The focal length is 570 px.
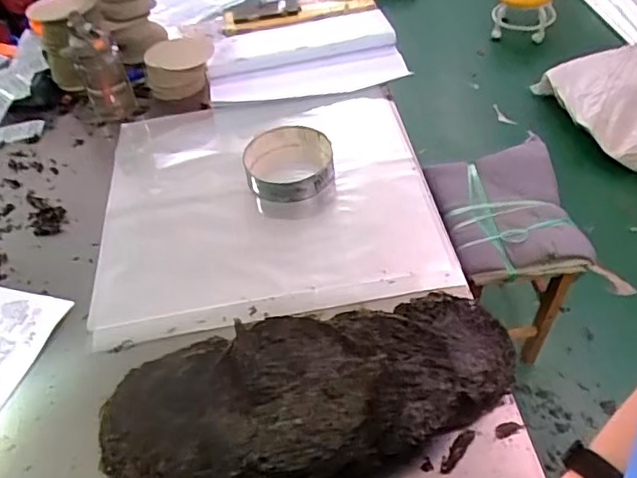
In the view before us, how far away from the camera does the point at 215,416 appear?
702 millimetres

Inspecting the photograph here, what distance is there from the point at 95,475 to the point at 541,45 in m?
2.159

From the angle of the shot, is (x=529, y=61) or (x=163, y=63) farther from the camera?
(x=529, y=61)

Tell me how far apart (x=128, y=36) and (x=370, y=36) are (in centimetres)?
65.7

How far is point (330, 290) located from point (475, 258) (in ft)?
1.377

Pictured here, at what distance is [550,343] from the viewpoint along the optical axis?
154.8cm

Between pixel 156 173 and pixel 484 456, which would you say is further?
pixel 156 173

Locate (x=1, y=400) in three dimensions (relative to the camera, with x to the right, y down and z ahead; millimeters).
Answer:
(-488, 248, 876)

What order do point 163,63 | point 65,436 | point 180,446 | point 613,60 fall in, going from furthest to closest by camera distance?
point 613,60 > point 163,63 > point 65,436 > point 180,446

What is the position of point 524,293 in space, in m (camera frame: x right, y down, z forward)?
(0.520, 0.138, 1.441)

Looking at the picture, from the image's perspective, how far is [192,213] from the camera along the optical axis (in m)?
1.160

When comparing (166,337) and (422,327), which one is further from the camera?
(166,337)

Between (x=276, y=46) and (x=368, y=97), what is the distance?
0.338 metres

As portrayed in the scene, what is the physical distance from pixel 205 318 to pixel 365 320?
0.926 feet

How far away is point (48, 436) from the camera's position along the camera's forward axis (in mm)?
829

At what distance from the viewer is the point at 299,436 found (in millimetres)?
661

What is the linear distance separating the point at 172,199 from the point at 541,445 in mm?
1052

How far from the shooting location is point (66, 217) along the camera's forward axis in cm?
116.4

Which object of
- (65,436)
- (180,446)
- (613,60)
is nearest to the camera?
(180,446)

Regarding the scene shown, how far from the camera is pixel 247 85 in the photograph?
135.7cm

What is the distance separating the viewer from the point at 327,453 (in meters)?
0.655

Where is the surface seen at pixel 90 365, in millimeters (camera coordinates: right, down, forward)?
(-364, 202, 910)

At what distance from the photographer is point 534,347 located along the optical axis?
5.042 feet
